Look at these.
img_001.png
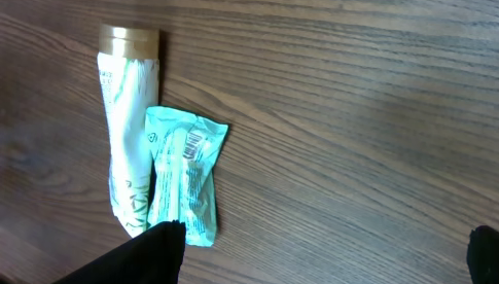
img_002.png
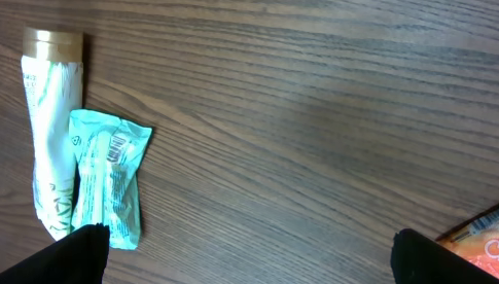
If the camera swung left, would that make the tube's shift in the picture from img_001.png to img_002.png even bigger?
no
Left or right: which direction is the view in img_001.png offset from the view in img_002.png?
left
